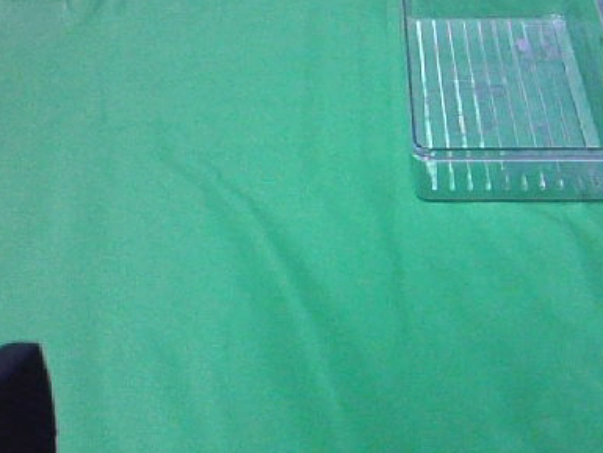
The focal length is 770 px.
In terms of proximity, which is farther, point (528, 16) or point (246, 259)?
point (528, 16)

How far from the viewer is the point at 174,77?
53.1 centimetres

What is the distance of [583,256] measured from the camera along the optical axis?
16.89 inches

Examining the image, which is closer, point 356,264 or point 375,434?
point 375,434

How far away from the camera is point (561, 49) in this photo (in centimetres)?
53.3

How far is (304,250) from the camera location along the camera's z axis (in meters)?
0.440

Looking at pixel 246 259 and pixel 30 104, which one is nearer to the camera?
pixel 246 259

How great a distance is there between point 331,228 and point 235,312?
0.248 ft

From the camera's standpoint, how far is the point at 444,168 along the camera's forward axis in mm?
454

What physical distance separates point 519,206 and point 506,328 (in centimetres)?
8.4

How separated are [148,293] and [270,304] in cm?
6.6

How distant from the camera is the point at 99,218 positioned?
45.9 centimetres

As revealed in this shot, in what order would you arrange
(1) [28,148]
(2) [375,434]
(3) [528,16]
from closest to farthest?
(2) [375,434]
(1) [28,148]
(3) [528,16]

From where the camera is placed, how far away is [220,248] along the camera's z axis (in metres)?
0.443

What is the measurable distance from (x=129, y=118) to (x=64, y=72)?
0.066 m

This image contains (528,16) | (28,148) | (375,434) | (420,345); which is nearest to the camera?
(375,434)

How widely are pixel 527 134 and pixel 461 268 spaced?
116 millimetres

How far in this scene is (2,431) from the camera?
0.357 feet

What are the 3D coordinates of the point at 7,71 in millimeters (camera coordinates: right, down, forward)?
(-199, -106, 541)

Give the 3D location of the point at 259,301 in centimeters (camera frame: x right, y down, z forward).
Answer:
(-2.2, 4.0, 42.1)

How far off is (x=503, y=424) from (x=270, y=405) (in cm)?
11.3

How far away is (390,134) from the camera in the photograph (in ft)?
1.615

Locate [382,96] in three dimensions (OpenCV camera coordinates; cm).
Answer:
(5.5, -8.7, 51.3)
